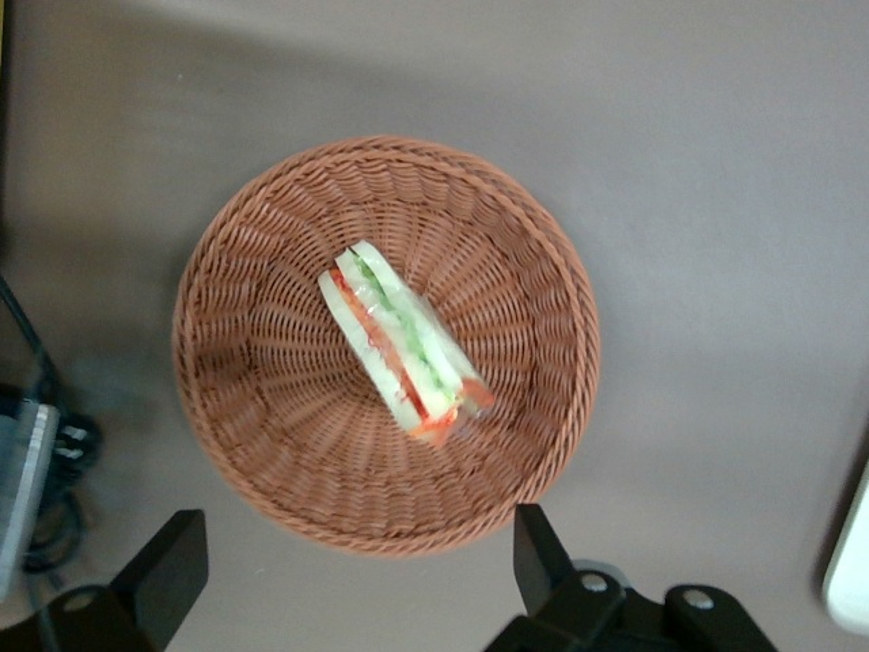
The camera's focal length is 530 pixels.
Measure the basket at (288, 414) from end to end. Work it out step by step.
Actual size ≈ 28.9 cm
Opposite edges: (174, 347), (598, 347)
Apparent size = 598 - 174 = 424 px
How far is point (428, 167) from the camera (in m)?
0.340
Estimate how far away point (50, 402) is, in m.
0.420
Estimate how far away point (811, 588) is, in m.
0.443
